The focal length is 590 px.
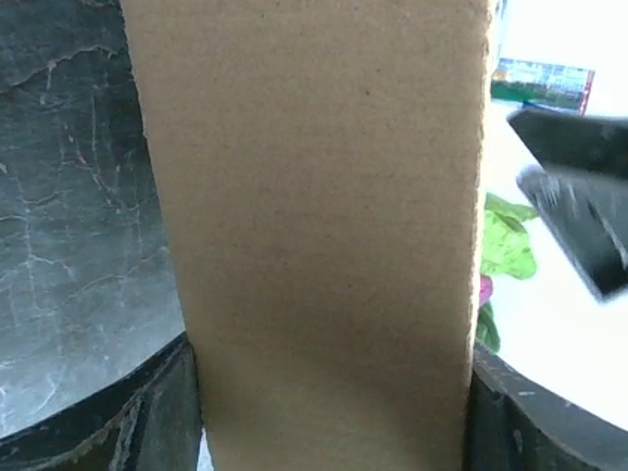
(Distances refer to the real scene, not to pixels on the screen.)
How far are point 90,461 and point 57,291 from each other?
12.7 cm

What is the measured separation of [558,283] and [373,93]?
2.741 feet

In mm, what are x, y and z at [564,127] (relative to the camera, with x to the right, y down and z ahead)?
(158, -68, 365)

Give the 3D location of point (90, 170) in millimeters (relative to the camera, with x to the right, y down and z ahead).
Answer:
(-70, -20, 186)

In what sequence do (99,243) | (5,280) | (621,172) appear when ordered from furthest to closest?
1. (621,172)
2. (99,243)
3. (5,280)

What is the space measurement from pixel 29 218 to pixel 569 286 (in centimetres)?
81.5

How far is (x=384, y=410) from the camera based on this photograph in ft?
0.37

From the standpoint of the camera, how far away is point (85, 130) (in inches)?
7.14

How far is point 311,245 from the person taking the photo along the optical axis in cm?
10.4

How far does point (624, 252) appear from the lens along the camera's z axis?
11.39 inches

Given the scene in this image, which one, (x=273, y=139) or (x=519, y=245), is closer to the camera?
(x=273, y=139)

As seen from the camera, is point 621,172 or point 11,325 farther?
point 621,172

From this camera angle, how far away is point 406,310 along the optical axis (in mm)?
103

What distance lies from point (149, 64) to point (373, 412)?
7.6 cm

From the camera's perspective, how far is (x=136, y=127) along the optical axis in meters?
0.20

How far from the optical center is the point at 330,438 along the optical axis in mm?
121

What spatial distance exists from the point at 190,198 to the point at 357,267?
0.109 feet

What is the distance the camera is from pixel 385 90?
3.52 inches

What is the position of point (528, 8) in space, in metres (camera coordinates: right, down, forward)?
(0.312, -0.330, 0.849)

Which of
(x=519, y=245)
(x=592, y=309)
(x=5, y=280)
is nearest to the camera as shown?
(x=5, y=280)

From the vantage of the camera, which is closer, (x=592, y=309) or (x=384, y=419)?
(x=384, y=419)

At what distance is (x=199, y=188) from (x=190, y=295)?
0.077ft

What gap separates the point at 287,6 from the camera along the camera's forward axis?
8.9 cm
